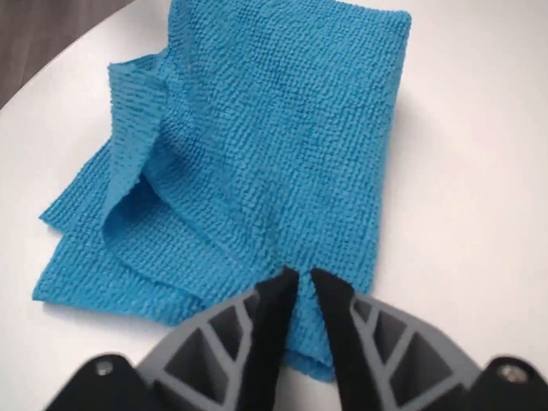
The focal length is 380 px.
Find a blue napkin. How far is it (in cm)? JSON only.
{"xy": [240, 165], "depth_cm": 13.4}
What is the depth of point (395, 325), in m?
0.092
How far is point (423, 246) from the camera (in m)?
0.138
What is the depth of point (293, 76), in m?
0.154
